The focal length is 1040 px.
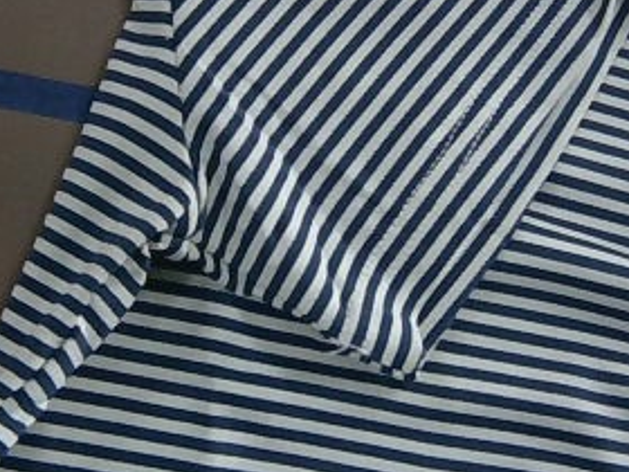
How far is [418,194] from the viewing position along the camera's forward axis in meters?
0.282

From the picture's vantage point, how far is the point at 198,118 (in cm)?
27.0

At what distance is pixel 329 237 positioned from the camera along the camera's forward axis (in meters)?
0.276

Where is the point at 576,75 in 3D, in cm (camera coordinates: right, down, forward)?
(7.5, -4.6, 30.0)

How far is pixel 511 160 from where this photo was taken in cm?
28.9

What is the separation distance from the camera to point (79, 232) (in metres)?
0.265

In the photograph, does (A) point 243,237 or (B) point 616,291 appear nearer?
(A) point 243,237

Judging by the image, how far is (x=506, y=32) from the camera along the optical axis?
29.8 centimetres

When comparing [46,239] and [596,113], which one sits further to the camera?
[596,113]

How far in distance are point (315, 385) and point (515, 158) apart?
0.273 ft

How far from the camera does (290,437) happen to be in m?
0.270

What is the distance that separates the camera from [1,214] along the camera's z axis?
10.39 inches

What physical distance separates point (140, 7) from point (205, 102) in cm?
3.2

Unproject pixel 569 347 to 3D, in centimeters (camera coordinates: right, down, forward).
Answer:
(7.0, 3.1, 29.0)

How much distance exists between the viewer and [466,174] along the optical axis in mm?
285

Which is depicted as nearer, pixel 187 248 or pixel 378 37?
pixel 187 248

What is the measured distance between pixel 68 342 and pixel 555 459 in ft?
0.435

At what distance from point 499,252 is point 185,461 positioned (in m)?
0.100

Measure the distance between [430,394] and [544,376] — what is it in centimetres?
3.3

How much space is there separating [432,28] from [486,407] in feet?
0.348

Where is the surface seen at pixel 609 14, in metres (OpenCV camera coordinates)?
(0.086, -0.064, 0.301)
